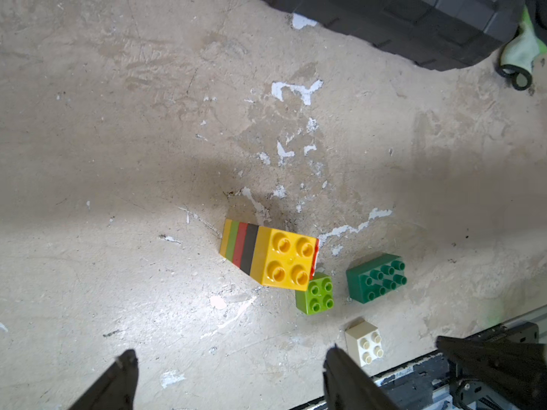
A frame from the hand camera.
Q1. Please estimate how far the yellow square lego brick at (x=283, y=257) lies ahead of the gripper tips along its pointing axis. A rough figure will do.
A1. Roughly 62 mm

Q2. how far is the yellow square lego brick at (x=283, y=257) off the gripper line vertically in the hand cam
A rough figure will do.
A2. Up: 3 mm

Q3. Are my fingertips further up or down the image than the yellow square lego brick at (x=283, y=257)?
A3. Down

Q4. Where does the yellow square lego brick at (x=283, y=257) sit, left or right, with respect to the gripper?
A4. Right

